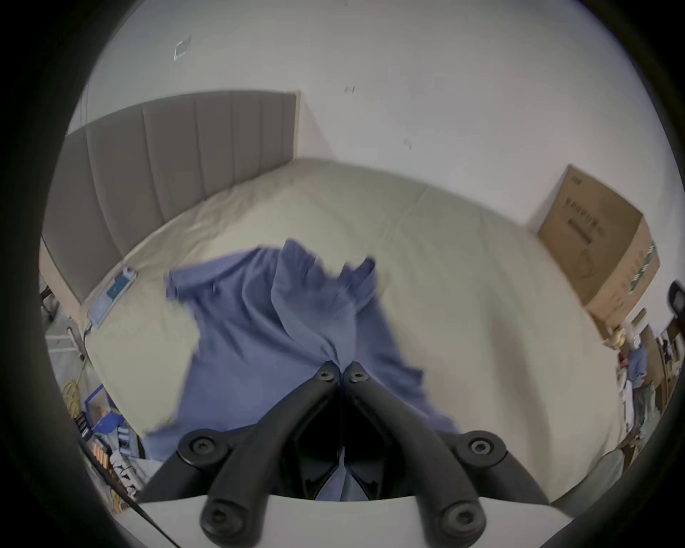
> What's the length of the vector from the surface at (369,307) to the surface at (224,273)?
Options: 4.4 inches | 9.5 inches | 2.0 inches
9.5 inches
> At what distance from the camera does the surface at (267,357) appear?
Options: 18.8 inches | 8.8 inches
8.8 inches
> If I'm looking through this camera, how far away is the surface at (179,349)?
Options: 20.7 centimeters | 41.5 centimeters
20.7 centimeters
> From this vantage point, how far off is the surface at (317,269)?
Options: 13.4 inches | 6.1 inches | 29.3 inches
13.4 inches
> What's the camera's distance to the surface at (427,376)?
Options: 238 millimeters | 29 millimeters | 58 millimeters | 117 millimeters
238 millimeters
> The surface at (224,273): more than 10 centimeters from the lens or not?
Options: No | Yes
Yes
